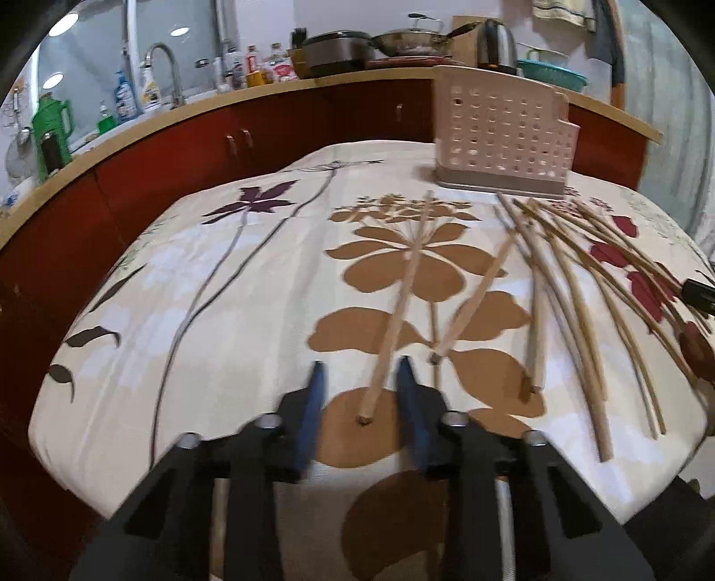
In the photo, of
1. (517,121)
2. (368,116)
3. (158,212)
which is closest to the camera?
(517,121)

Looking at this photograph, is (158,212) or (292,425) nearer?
(292,425)

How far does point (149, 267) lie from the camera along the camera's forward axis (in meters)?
0.233

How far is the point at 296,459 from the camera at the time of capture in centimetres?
6.9

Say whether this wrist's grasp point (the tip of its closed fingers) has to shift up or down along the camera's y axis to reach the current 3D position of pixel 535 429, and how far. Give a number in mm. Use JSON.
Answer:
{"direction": "down", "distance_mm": 25}

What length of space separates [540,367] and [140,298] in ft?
1.005

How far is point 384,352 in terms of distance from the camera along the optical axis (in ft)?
0.452

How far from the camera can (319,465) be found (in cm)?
9.9

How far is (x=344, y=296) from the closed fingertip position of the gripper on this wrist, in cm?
5.5

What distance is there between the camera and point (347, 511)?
0.083 m

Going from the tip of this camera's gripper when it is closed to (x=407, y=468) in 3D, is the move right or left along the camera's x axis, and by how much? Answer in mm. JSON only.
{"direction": "right", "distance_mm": 20}

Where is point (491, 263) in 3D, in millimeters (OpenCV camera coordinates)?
(96, -27, 182)

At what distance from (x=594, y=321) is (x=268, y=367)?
20.6 centimetres

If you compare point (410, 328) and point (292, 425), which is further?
point (410, 328)

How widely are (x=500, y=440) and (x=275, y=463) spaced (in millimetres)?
68

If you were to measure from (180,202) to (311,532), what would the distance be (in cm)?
50.3

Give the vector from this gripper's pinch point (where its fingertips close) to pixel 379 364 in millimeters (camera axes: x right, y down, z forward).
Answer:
(10, -3, 3)

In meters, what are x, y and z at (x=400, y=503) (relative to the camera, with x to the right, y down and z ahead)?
(0.016, 0.079, 0.084)

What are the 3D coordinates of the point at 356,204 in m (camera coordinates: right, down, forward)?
(-0.003, -0.099, 0.267)

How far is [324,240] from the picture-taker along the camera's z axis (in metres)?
0.221

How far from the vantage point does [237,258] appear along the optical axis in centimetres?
21.6

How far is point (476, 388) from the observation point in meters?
0.118

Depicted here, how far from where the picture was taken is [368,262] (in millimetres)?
193

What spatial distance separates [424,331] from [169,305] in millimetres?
192

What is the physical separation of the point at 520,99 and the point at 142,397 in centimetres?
41.7

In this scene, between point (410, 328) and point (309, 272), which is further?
point (309, 272)

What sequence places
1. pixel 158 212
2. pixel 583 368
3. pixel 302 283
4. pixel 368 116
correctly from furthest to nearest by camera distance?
pixel 368 116
pixel 158 212
pixel 302 283
pixel 583 368
